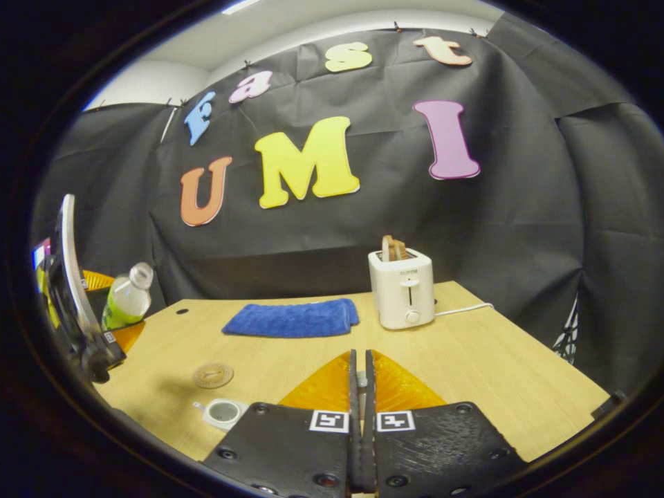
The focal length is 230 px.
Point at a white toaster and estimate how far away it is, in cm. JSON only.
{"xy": [402, 282], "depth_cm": 43.6}
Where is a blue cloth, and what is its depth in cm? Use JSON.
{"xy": [325, 319], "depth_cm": 55.7}
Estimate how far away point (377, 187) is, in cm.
61.7
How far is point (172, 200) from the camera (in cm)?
76.1
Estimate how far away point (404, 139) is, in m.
0.55
